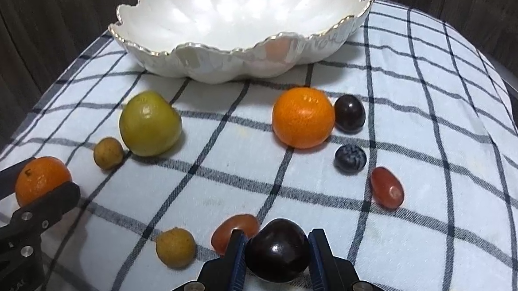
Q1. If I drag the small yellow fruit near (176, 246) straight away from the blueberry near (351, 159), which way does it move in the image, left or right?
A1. Left

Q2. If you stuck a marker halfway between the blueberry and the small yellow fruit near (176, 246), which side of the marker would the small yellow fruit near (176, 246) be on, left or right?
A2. Left

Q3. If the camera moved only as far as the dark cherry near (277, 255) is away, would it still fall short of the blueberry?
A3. Yes

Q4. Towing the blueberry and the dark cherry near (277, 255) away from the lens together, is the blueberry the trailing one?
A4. No

